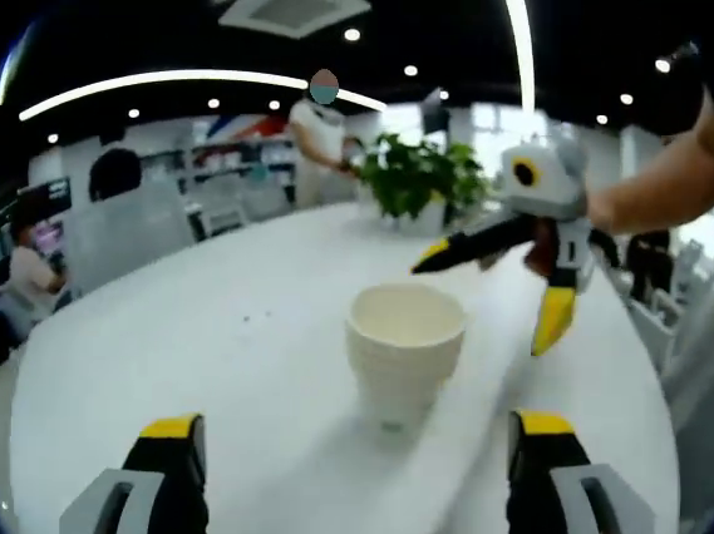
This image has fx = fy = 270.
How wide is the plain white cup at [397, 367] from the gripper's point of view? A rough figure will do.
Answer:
6 centimeters
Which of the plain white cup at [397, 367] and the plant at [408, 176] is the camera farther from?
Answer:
the plant
